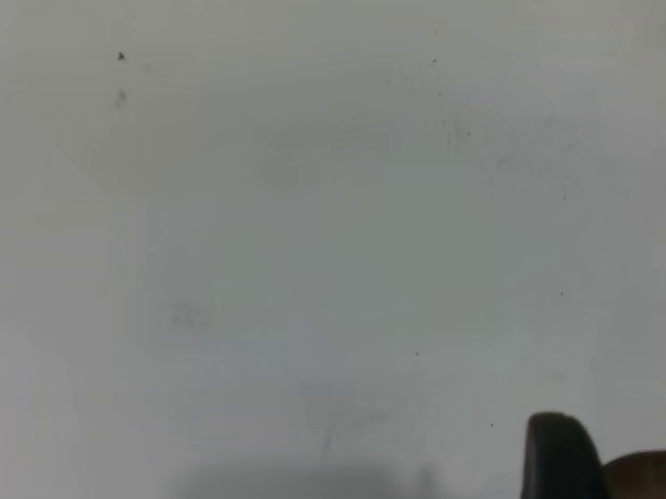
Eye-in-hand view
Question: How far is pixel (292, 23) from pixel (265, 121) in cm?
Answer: approx. 5.4 cm

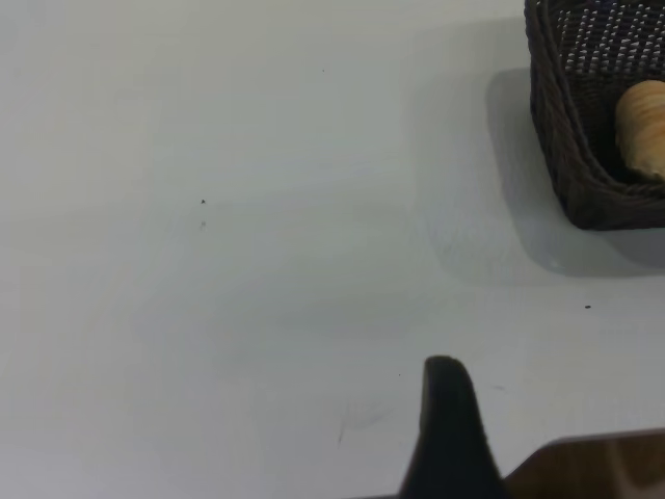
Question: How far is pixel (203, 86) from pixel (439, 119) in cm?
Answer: approx. 20.8 cm

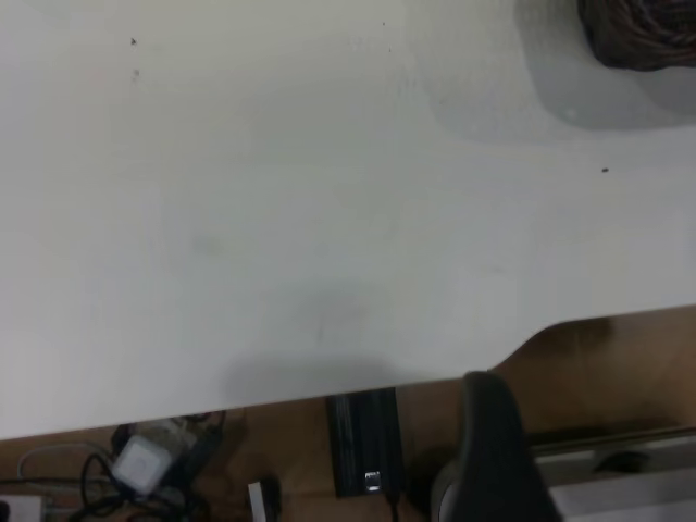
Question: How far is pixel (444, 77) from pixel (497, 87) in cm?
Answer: approx. 3.4 cm

